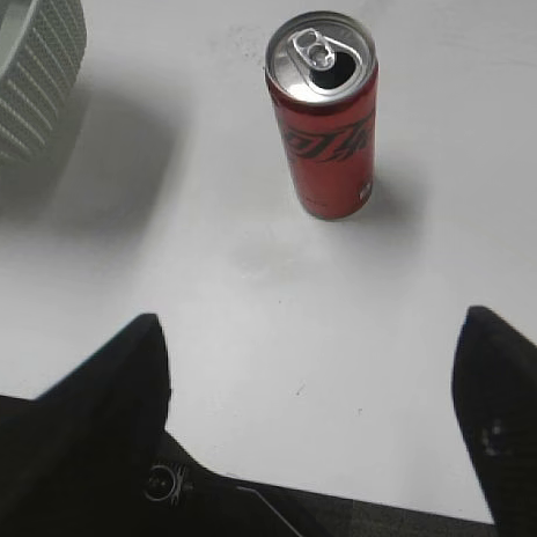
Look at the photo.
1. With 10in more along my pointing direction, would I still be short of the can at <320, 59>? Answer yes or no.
No
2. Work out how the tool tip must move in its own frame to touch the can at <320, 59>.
Right: 0.3in, up: 1.5in, forward: 7.0in
